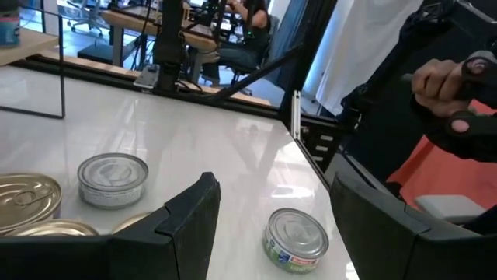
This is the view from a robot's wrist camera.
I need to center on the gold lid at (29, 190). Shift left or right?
left

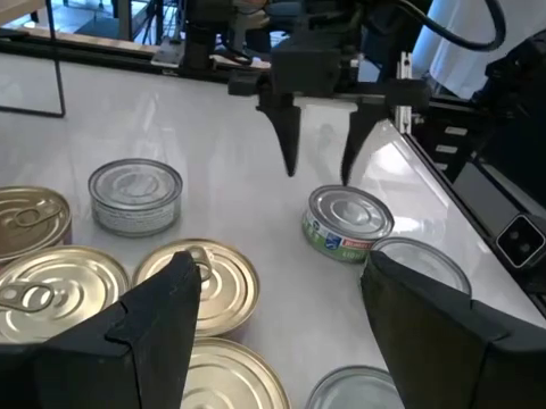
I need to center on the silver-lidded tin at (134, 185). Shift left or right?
left

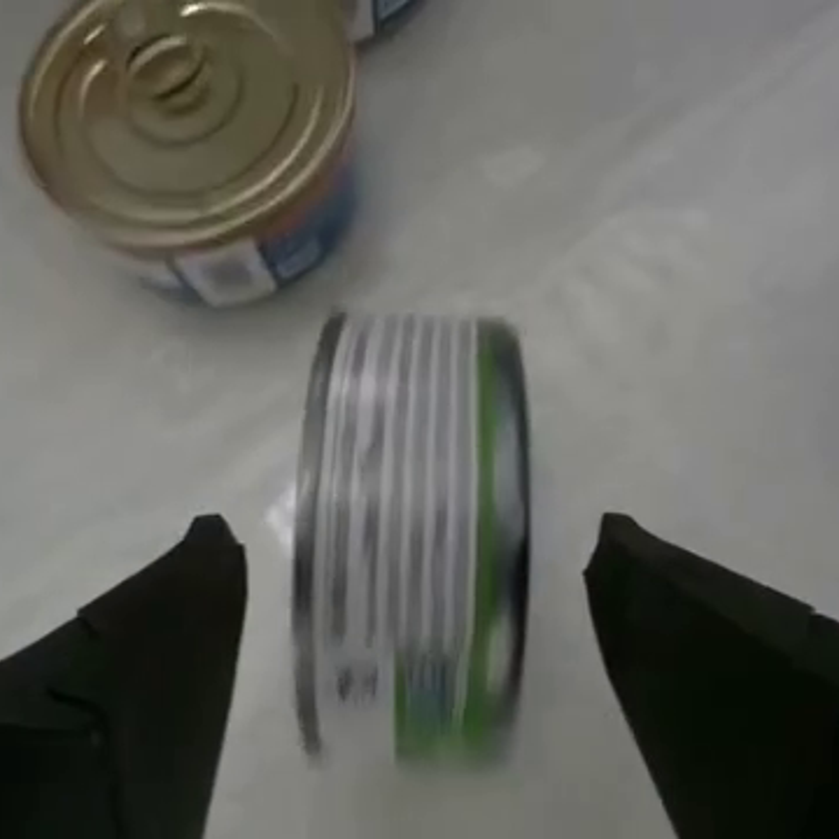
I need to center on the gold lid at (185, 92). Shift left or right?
left

